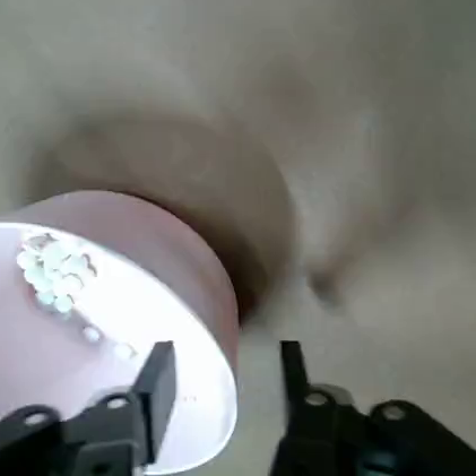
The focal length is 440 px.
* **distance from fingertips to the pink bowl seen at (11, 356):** 9.6 centimetres
